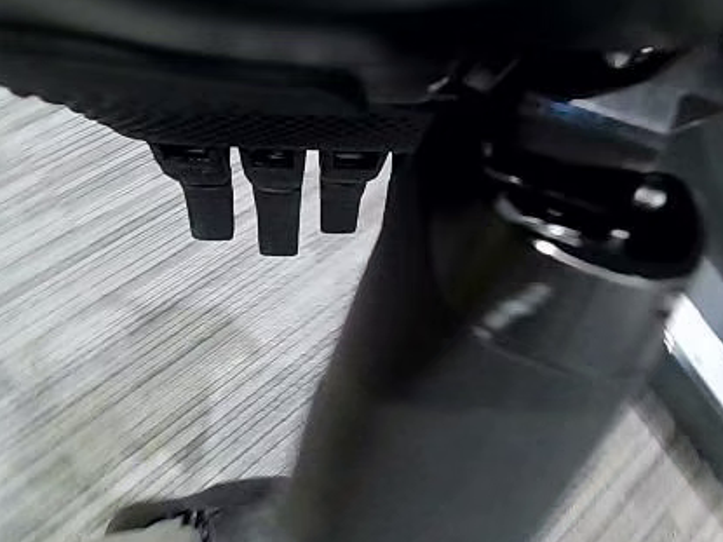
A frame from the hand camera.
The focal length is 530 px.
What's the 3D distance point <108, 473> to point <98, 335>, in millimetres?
About 147 mm, straight-line.

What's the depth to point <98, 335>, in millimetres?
Close to 579 mm.

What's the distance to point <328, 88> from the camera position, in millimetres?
That's 68 mm.

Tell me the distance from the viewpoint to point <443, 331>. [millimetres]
I'd say 82 mm.

